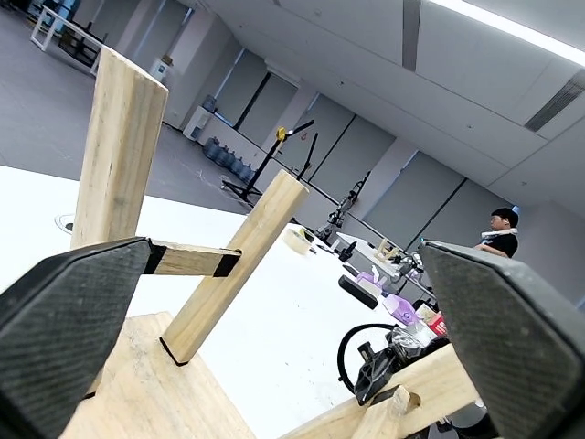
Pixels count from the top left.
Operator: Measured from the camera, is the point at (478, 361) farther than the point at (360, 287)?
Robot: No.
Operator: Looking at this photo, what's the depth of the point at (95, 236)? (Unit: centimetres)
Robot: 16.4 cm.
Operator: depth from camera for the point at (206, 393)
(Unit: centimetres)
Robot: 28.6 cm.
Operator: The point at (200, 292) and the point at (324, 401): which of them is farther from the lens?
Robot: The point at (324, 401).
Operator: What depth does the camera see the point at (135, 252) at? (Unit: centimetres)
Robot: 8.8 cm.
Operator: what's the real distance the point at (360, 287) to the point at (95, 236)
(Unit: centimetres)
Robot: 101.6 cm.
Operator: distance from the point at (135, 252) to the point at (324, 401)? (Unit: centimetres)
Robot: 41.2 cm.
